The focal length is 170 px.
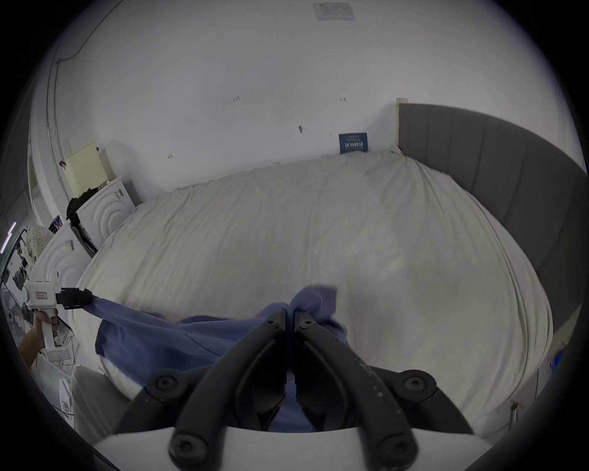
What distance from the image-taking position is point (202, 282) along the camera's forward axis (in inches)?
13.99

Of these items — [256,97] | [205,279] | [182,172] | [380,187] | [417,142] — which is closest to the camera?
[205,279]

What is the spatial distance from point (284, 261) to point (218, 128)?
103.5 centimetres

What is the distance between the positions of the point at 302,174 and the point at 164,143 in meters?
1.11

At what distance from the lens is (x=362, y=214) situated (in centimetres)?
42.3

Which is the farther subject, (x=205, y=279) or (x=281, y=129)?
(x=281, y=129)

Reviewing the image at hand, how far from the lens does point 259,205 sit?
56.3cm

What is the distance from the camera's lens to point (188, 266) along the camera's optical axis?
0.40 m

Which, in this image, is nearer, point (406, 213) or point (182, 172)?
point (406, 213)

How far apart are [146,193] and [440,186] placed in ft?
6.70

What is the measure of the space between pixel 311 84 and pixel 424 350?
3.846 ft

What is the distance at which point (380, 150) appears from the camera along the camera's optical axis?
94.0 centimetres

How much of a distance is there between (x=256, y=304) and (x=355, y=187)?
18.26 inches

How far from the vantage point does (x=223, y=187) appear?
0.81 m

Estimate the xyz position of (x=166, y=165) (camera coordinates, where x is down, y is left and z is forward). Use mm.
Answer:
(-560, 1014, 1059)

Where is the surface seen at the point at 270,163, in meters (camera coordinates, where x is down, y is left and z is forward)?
(-0.473, 0.156, 1.064)

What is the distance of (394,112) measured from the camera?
78.0 cm

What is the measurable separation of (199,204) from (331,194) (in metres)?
0.57

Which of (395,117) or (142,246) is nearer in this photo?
(142,246)

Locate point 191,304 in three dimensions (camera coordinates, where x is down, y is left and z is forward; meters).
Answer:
(0.146, 0.223, 0.314)

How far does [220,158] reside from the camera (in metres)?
1.04

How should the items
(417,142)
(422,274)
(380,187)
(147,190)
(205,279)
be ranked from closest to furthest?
(422,274) < (205,279) < (380,187) < (417,142) < (147,190)

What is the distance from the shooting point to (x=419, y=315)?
21.1 centimetres
